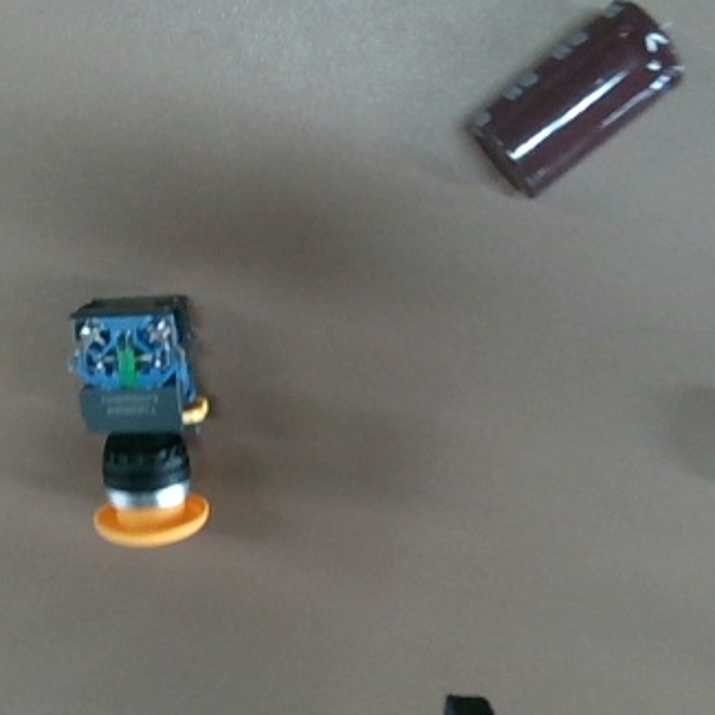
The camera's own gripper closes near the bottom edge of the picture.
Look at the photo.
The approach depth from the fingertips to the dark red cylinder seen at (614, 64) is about 8.2 centimetres.
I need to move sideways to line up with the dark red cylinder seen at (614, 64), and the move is 10.9 centimetres to the right.
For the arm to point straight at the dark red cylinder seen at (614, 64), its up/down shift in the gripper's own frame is 14.3 centimetres up.
